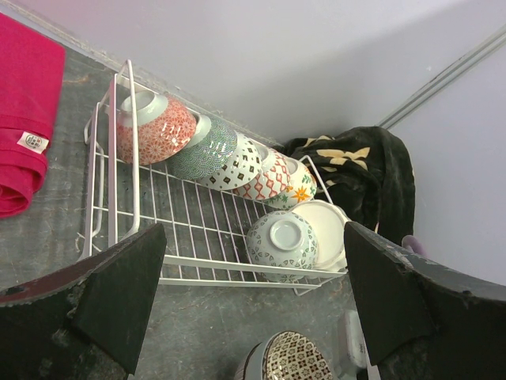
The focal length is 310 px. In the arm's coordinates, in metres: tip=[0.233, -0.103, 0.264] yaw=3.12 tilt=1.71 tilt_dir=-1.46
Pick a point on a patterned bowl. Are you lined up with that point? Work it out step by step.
Patterned bowl: pixel (271, 182)
Going straight down, the gripper lands at: (59, 379)
Gap right in the picture ~ 0.166 m
Gap up in the picture ~ 0.311 m
Picture right, in the arm's axes = (cos(yaw), sin(yaw)) = (cos(3.12), sin(3.12)) = (-1.000, 0.022)
Picture up, in the arm's axes = (-sin(yaw), cos(yaw)) = (-0.022, -1.000)
Move = gap right * picture right + gap up * picture up = 0.166 * (-1.000, 0.022) + 0.311 * (-0.022, -1.000) = (-0.173, -0.307) m
Target = tip + move = (0.233, -0.103) + (-0.173, -0.307) = (0.060, -0.410) m
Length of the move = sqrt((-0.173)**2 + (-0.307)**2) = 0.352 m
Lined up (within 0.02 m)? 0.352 >= 0.02, so no
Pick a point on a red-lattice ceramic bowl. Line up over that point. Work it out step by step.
Red-lattice ceramic bowl: pixel (166, 124)
Going straight down, the gripper lands at: (59, 379)
Gap right in the picture ~ -0.032 m (measured in the arm's xy plane; from this camera angle, the point appears right of the landing spot)
Gap up in the picture ~ 0.245 m
Picture right, in the arm's axes = (cos(yaw), sin(yaw)) = (cos(3.12), sin(3.12)) = (-1.000, 0.022)
Picture up, in the arm's axes = (-sin(yaw), cos(yaw)) = (-0.022, -1.000)
Move = gap right * picture right + gap up * picture up = -0.032 * (-1.000, 0.022) + 0.245 * (-0.022, -1.000) = (0.027, -0.246) m
Target = tip + move = (0.233, -0.103) + (0.027, -0.246) = (0.260, -0.349) m
Length of the move = sqrt(0.027**2 + (-0.246)**2) = 0.247 m
Already lined up (within 0.02 m)? 0.247 >= 0.02, so no
